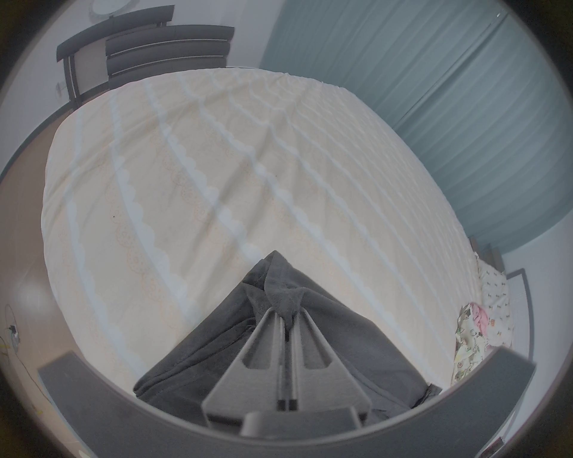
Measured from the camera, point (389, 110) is 91.3cm away.
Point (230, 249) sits 14.4cm from the camera.
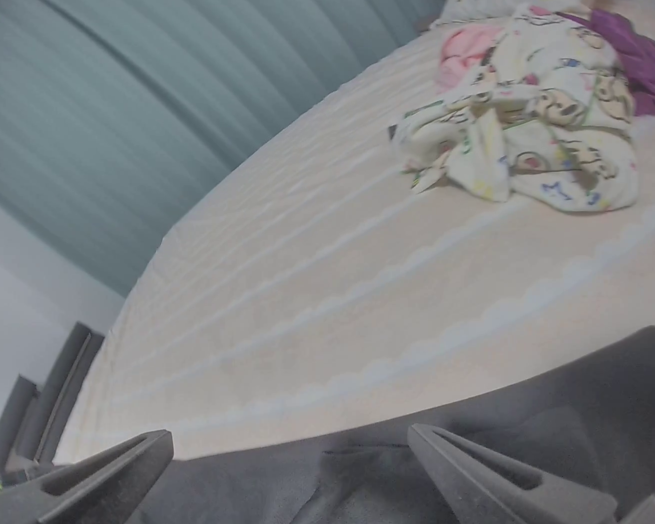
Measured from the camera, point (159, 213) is 154.6cm away.
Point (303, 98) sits 125.8cm from the camera.
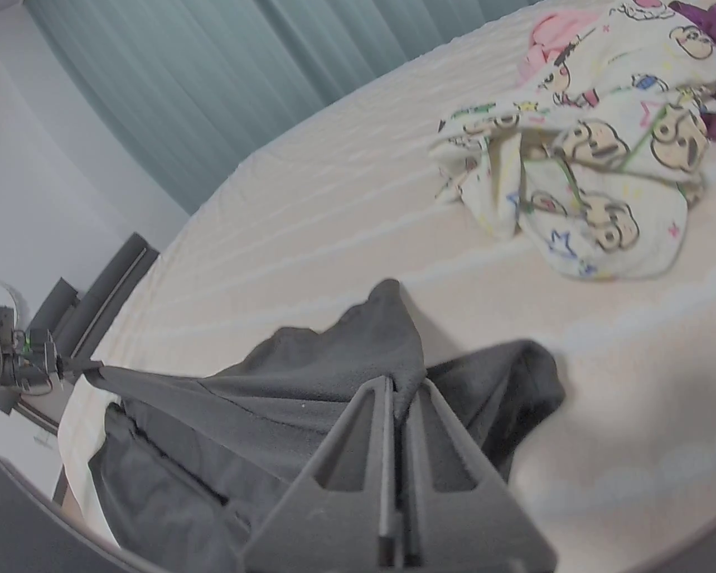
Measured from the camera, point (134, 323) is 65.9cm away.
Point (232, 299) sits 39.4cm from the camera.
